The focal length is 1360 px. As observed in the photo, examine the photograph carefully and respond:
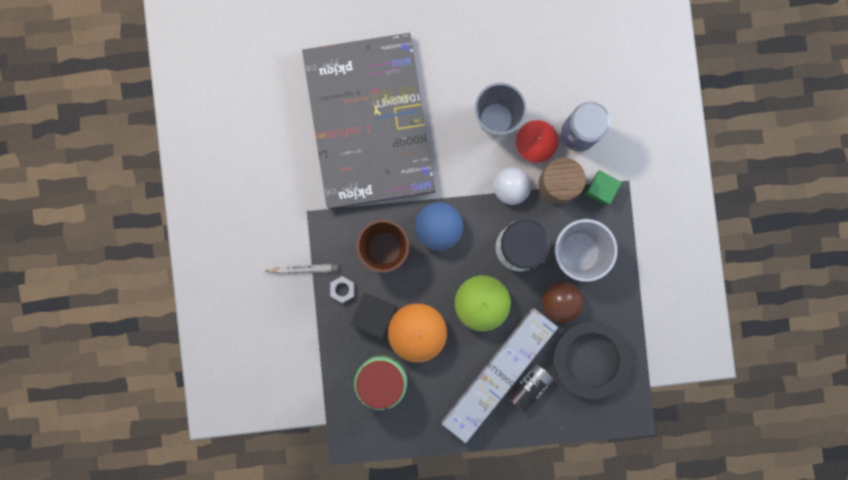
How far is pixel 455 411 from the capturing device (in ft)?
6.10

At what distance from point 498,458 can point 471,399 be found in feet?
2.79

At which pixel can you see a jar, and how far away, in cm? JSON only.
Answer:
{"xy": [380, 382], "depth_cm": 181.1}

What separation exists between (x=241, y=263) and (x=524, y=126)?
1.444 feet

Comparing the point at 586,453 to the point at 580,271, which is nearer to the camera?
the point at 580,271

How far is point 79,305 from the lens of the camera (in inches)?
106.04

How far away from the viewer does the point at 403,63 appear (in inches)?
74.55

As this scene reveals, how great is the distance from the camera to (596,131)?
5.867 ft

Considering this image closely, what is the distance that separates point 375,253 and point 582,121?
0.35 m

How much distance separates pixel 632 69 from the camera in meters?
1.93

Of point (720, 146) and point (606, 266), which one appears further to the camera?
point (720, 146)

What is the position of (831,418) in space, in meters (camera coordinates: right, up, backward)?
(0.803, -0.352, -2.684)

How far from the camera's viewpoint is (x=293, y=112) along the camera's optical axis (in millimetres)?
1924

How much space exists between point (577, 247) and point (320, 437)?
0.96 metres

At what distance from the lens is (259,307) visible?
6.276 feet

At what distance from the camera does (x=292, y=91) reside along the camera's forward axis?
192.5 centimetres

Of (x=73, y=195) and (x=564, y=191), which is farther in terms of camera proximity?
(x=73, y=195)

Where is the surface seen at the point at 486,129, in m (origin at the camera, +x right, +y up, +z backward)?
(0.083, 0.147, -1.809)
